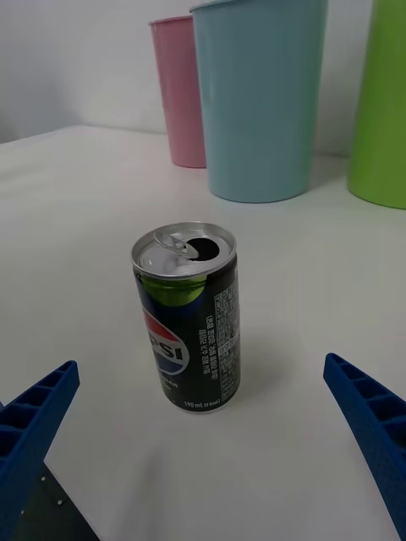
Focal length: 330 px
Prompt: What would you say the width of the can is in millimetres?
Response: 50

Prompt: What is the longest measurement of the can in millimetres?
Response: 110

Prompt: How far from the camera would you say the can is in millimetres?
Response: 155

